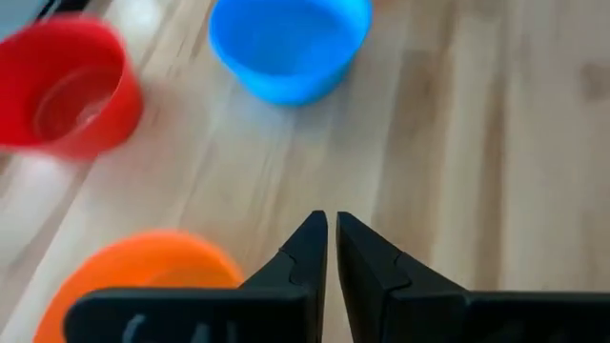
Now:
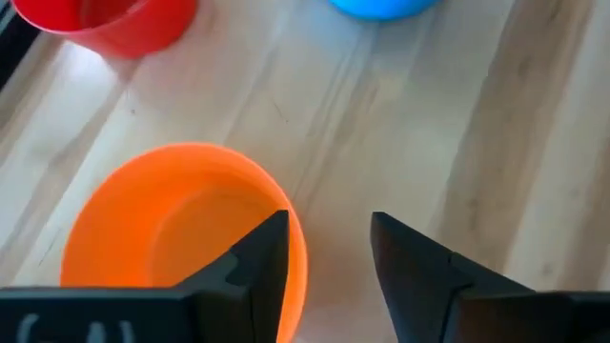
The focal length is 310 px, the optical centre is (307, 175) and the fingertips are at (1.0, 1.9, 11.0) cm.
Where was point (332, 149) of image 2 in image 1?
[272, 216]
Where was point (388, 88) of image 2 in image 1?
[312, 157]
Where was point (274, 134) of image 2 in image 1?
[221, 212]
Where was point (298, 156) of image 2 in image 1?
[244, 228]
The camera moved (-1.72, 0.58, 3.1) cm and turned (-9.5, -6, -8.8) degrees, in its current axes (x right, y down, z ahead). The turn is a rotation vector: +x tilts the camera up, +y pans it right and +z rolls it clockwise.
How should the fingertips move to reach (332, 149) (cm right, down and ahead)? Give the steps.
In image 1: (272, 216)
Lens distortion: small
With the camera's turn undone = (272, 216) rotated by (9.5, 6, 8.8) degrees = (303, 161)
Shift in x = 303 − 332 = -29 px
Pixels from centre = 303 − 307 = -4 px
Depth = (focal length × move right − pixels from centre × move ahead) ÷ shift = (310 × (-1.72) − (-4) × 3.1) ÷ (-29) = (-533.2 − (-12.4)) ÷ (-29) = -520.8 ÷ (-29) = 18.0 cm
Right of the camera = (x − centre x) × depth ÷ focal length = (332 − 307) × 18.0 ÷ 310 = 1.5 cm
Down from the camera = (y − centre y) × depth ÷ focal length = (149 − 175) × 18.0 ÷ 310 = -1.5 cm
Offset = (right, down, depth) − fingertips = (1.5, -1.5, 18.0) − (1.0, 1.9, 11.0) = (0.5, -3.4, 7.0) cm
Is that point where the fingertips would close? no
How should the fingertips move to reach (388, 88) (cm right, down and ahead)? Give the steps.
In image 1: (312, 157)
Lens distortion: small
With the camera's turn undone = (312, 157) rotated by (9.5, 6, 8.8) degrees = (352, 108)
Shift in x = 352 − 388 = -36 px
Pixels from centre = 352 − 307 = 45 px
Depth = (focal length × move right − pixels from centre × move ahead) ÷ shift = (310 × (-1.72) − 45 × 3.1) ÷ (-36) = (-533.2 − 139.5) ÷ (-36) = -672.7 ÷ (-36) = 18.7 cm
Right of the camera = (x − centre x) × depth ÷ focal length = (388 − 307) × 18.7 ÷ 310 = 4.9 cm
Down from the camera = (y − centre y) × depth ÷ focal length = (88 − 175) × 18.7 ÷ 310 = -5.2 cm
Offset = (right, down, depth) − fingertips = (4.9, -5.2, 18.7) − (1.0, 1.9, 11.0) = (3.9, -7.1, 7.7) cm
Is that point where the fingertips would close? no
